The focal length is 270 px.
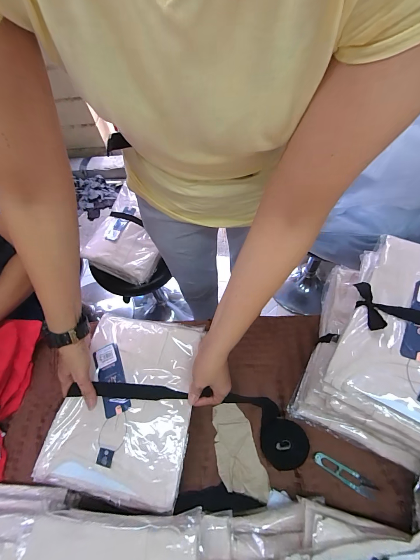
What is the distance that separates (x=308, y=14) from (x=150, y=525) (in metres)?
0.495

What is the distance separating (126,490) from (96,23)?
53.2 centimetres

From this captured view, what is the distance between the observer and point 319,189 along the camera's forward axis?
25.7cm

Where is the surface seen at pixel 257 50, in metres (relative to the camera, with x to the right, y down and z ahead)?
(0.033, -0.158, 0.189)

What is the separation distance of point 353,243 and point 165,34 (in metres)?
0.693

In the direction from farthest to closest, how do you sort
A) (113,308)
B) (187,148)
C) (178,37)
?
(113,308)
(187,148)
(178,37)

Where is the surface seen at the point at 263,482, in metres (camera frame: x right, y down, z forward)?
(0.088, 0.333, 0.452)

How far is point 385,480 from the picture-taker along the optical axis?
431mm

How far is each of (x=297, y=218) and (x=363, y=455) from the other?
0.413 m

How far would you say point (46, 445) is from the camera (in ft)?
1.428

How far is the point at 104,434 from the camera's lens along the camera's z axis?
43.9cm

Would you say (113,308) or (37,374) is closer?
(37,374)

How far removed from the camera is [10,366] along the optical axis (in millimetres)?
561

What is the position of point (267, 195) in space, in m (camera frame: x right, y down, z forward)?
(0.070, -0.102, 0.331)

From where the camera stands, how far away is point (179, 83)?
21.4 cm

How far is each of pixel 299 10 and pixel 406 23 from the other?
0.197ft

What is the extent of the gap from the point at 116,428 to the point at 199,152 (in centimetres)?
42.5

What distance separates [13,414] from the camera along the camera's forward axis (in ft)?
1.750

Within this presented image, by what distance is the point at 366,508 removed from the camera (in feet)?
1.357

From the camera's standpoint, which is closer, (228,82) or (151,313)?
(228,82)

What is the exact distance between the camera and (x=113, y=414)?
451 millimetres

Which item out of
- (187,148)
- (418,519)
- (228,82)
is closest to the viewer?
(228,82)
